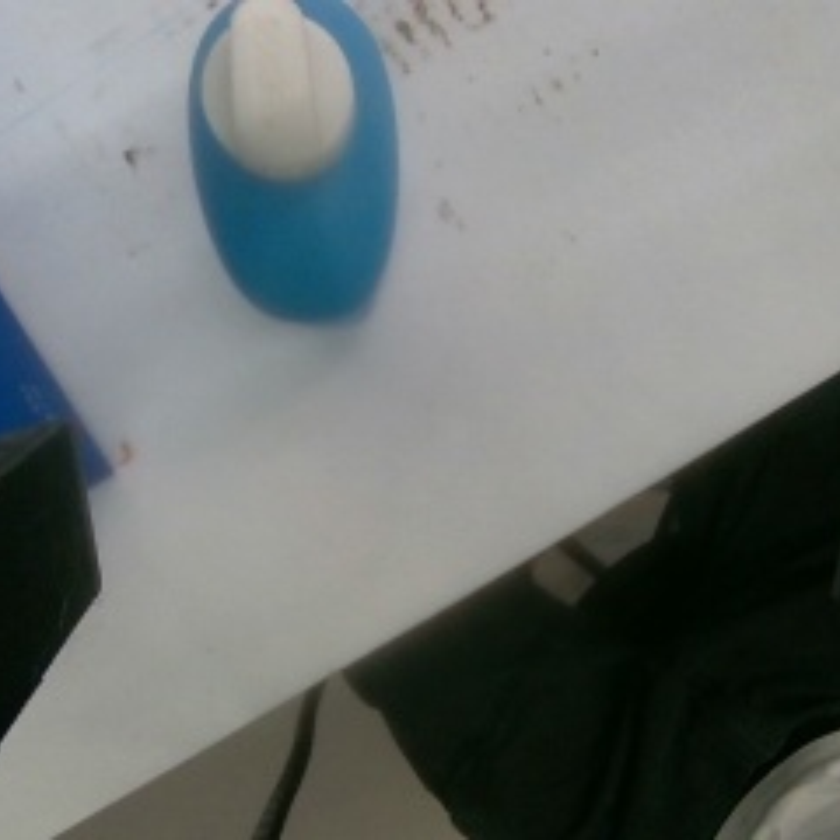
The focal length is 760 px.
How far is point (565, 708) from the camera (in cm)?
49.8
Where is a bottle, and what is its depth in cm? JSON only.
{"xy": [295, 194], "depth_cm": 17.5}
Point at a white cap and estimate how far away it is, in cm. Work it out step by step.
Position in the image: (288, 89)
Endpoints: (204, 91), (351, 91)
Apparent size = 351 - 204 = 147 px
Real size ≈ 3.1 cm
Depth = focal length · real size / apparent size = 760 · 3.1 / 147 = 16.0 cm
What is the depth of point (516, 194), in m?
0.349
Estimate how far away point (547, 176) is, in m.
0.348
